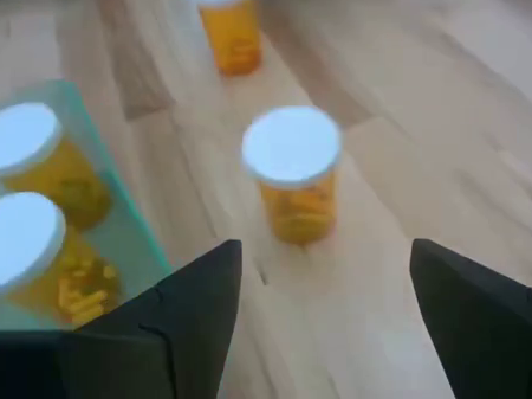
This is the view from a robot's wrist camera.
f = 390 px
the white cap at (4, 245) L/R of the gripper - left
the white cap at (4, 245) forward distance from tips along the gripper's pointing direction - 38 millimeters
hand lateral shift for the pill bottle at (293, 137) - left 10 millimeters
the pill bottle at (293, 137) approach depth from fingertips - 75 millimeters
